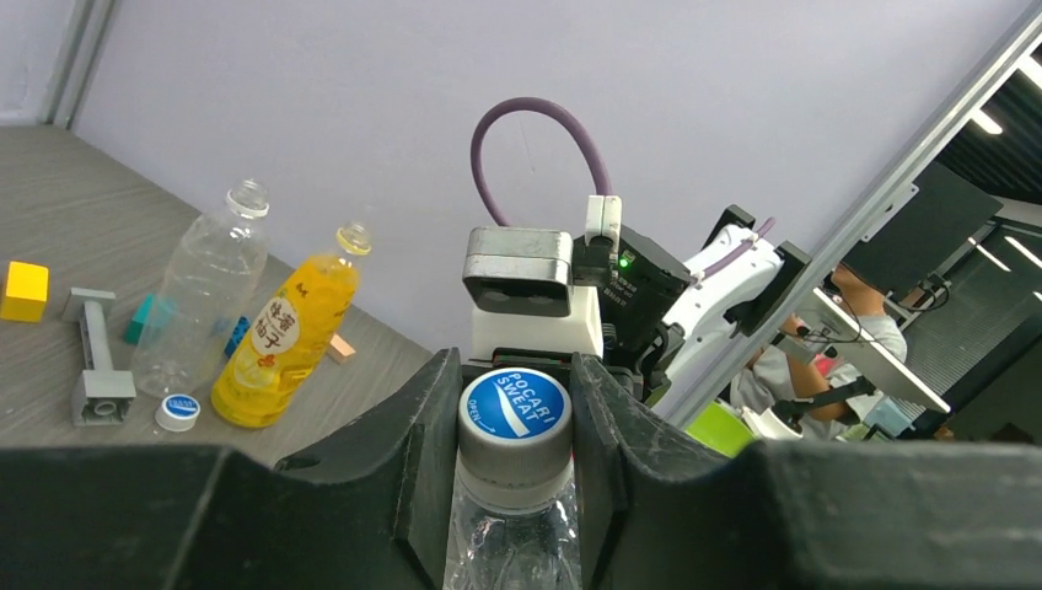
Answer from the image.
Question: True or false: from the camera, it is false that the yellow bottle near (x=280, y=350) is right of the white-and-blue cap near (x=515, y=402)?
Answer: true

Question: After a horizontal flip of the picture, would the yellow bottle near (x=280, y=350) sit further to the left or right than the white-and-blue cap near (x=515, y=402)?
Answer: right

